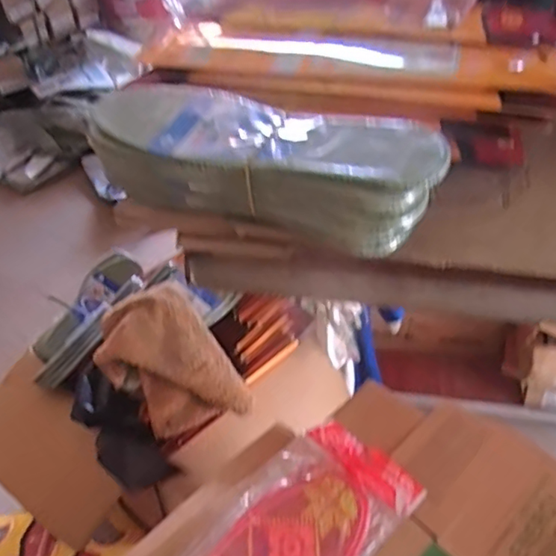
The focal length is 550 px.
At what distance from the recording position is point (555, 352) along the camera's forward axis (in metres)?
0.871

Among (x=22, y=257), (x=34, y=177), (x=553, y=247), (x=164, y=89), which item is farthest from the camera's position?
(x=34, y=177)

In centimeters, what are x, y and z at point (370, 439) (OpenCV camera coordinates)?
(8.8, 15.3, 52.5)

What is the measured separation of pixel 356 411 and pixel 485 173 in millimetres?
283

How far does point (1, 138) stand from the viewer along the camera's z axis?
73.41 inches

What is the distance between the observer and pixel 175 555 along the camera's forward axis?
41.8 cm

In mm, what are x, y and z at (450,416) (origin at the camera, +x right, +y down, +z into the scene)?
(171, 137, 547)

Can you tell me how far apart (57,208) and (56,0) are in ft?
3.099

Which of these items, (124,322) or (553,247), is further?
(124,322)

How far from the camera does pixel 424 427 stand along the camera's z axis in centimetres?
53.6

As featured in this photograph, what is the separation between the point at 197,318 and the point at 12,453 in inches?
15.00

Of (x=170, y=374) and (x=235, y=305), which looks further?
(x=235, y=305)

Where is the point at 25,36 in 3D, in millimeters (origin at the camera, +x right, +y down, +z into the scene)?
(-938, -894, 2049)

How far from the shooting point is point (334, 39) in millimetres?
424

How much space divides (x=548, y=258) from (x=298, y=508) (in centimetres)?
27.0

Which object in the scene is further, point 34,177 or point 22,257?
point 34,177

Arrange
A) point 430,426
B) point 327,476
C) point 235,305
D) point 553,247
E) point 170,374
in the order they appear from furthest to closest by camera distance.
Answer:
1. point 235,305
2. point 170,374
3. point 430,426
4. point 327,476
5. point 553,247

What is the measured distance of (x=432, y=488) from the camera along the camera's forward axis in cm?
48.6

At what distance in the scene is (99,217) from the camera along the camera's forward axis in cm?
165.2

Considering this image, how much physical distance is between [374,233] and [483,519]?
0.307 m

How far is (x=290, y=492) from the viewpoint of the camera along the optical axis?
0.446 metres

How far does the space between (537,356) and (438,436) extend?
1.397 feet

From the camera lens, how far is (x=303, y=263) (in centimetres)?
33.2
